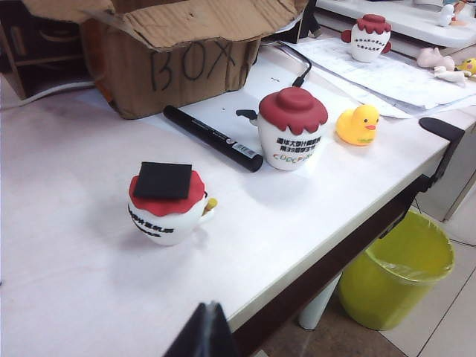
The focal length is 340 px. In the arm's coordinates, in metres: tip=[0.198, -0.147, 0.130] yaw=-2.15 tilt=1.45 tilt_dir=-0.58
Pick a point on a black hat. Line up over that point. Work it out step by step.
Black hat: pixel (163, 181)
Spot straight below the gripper: below the image
Offset right in the image ≈ -0.044 m
Offset up in the image ≈ 0.127 m
Image right, in the arm's axes = (cos(yaw), sin(yaw)) = (cos(-2.15), sin(-2.15)) = (-0.547, -0.837)
Image up, in the arm's axes = (-sin(yaw), cos(yaw)) = (0.837, -0.547)
Move = offset right × image right + offset up × image up = -0.044 × (-0.547, -0.837) + 0.127 × (0.837, -0.547) = (0.130, -0.033) m
New position = tip + move = (0.198, -0.147) + (0.130, -0.033) = (0.328, -0.180) m
Distance to move = √(0.130² + (-0.033)²) = 0.134 m
Lined up to begin with (within 0.02 m)? 0.134 ≥ 0.02, so no
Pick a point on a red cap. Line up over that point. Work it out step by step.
Red cap: pixel (291, 129)
Spot straight below the gripper: below the image
Offset right in the image ≈ 0.050 m
Offset up in the image ≈ 0.206 m
Image right, in the arm's axes = (cos(yaw), sin(yaw)) = (cos(-2.15), sin(-2.15)) = (-0.547, -0.837)
Image up, in the arm's axes = (-sin(yaw), cos(yaw)) = (0.837, -0.547)
Move = offset right × image right + offset up × image up = 0.050 × (-0.547, -0.837) + 0.206 × (0.837, -0.547) = (0.145, -0.155) m
New position = tip + move = (0.198, -0.147) + (0.145, -0.155) = (0.343, -0.302) m
Distance to move = √(0.145² + (-0.155)²) = 0.212 m
Lined up to begin with (within 0.02 m)? 0.212 ≥ 0.02, so no
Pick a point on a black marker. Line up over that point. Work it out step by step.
Black marker: pixel (212, 137)
Spot straight below the gripper: below the image
Offset right in the image ≈ -0.022 m
Offset up in the image ≈ 0.253 m
Image right, in the arm's axes = (cos(yaw), sin(yaw)) = (cos(-2.15), sin(-2.15)) = (-0.547, -0.837)
Image up, in the arm's axes = (-sin(yaw), cos(yaw)) = (0.837, -0.547)
Move = offset right × image right + offset up × image up = -0.022 × (-0.547, -0.837) + 0.253 × (0.837, -0.547) = (0.224, -0.120) m
New position = tip + move = (0.198, -0.147) + (0.224, -0.120) = (0.422, -0.267) m
Distance to move = √(0.224² + (-0.120)²) = 0.254 m
Lined up to begin with (within 0.02 m)? 0.254 ≥ 0.02, so no
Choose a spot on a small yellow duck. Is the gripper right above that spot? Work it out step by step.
Small yellow duck: pixel (357, 125)
Spot straight below the gripper: below the image
Offset right in the image ≈ 0.135 m
Offset up in the image ≈ 0.284 m
Image right, in the arm's axes = (cos(yaw), sin(yaw)) = (cos(-2.15), sin(-2.15)) = (-0.547, -0.837)
Image up, in the arm's axes = (-sin(yaw), cos(yaw)) = (0.837, -0.547)
Move = offset right × image right + offset up × image up = 0.135 × (-0.547, -0.837) + 0.284 × (0.837, -0.547) = (0.164, -0.268) m
New position = tip + move = (0.198, -0.147) + (0.164, -0.268) = (0.362, -0.415) m
Distance to move = √(0.164² + (-0.268)²) = 0.314 m
Lined up (within 0.02 m)? 0.314 ≥ 0.02, so no
